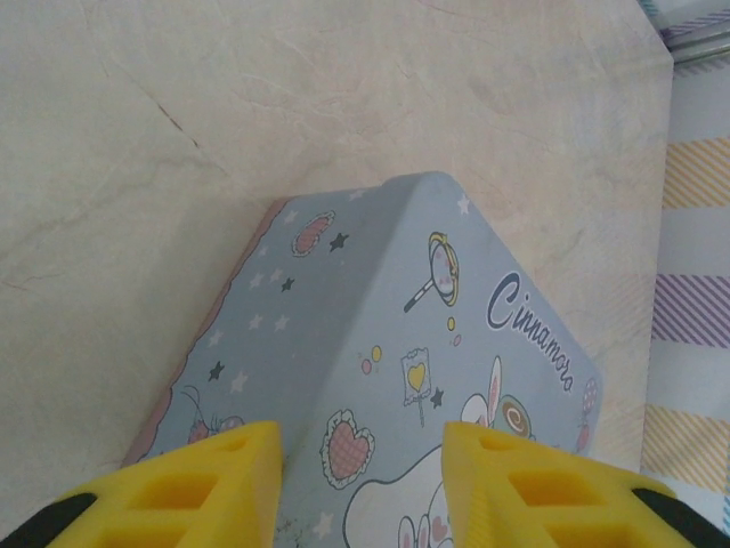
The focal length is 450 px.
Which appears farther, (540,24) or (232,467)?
(540,24)

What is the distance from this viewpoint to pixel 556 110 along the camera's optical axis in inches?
13.29

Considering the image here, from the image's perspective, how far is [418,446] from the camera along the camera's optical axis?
0.407ft

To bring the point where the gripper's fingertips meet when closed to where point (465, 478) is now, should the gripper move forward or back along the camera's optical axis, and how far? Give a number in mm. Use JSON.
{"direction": "back", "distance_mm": 17}

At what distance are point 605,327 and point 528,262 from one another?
17.5 cm

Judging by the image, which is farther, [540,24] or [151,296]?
[540,24]

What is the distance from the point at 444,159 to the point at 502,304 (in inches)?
4.90

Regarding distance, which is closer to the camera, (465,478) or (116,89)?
(465,478)

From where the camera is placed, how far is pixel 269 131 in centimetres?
17.3

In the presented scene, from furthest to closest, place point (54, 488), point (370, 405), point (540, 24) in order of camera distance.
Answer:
point (540, 24)
point (54, 488)
point (370, 405)

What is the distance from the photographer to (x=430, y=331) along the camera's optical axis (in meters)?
0.12

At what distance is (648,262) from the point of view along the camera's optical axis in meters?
0.52

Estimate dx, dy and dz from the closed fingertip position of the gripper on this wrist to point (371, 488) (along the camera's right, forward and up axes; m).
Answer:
(0.002, 0.019, -0.018)

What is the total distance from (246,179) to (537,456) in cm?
13.5

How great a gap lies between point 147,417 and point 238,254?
0.06 m

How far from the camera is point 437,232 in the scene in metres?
0.12

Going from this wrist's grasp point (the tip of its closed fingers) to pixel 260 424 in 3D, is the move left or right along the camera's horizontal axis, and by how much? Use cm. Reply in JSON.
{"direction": "left", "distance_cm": 2.0}

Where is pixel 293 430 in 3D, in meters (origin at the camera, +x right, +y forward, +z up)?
(-0.014, 0.100, -0.035)

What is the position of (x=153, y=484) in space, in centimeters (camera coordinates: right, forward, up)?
(-3.1, 6.8, -3.2)

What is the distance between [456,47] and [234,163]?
15.8 centimetres

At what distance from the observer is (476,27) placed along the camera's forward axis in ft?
0.86

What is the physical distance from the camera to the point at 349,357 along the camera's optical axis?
107mm

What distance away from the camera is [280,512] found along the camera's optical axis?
9.4 centimetres

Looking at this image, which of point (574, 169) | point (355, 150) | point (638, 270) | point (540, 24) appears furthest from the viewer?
point (638, 270)

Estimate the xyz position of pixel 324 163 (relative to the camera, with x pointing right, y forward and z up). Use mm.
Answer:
(-15, 192, 48)

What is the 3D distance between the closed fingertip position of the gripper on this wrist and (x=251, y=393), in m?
0.04

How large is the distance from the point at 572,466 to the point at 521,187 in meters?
0.27
